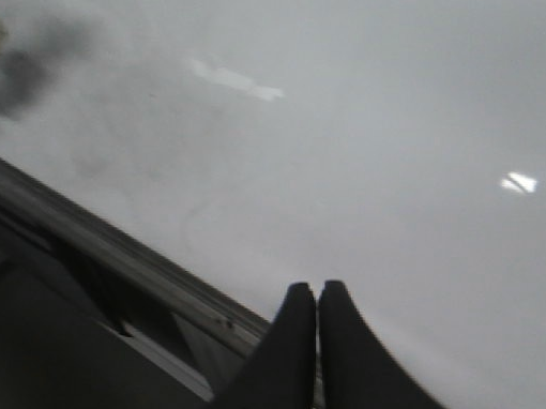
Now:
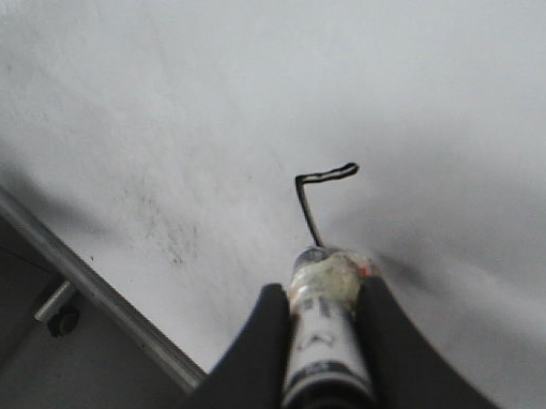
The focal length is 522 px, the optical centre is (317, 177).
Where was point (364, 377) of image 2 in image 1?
on the gripper
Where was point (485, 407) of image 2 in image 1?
on the gripper
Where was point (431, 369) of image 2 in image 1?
on the gripper
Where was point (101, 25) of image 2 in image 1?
out of view
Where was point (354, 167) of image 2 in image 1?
out of view
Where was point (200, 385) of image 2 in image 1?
on the gripper
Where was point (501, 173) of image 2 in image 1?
out of view
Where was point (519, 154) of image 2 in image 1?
out of view
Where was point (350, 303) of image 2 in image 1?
on the gripper
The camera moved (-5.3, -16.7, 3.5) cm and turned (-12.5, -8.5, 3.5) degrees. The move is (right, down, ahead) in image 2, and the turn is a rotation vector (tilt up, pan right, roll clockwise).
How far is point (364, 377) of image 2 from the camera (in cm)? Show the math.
Same point in image 1: it moves with the camera, so can't triangulate
Estimated depth ≈ 7.5 cm
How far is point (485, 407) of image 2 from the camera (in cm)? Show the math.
Same point in image 1: it moves with the camera, so can't triangulate
Estimated depth ≈ 6.6 cm
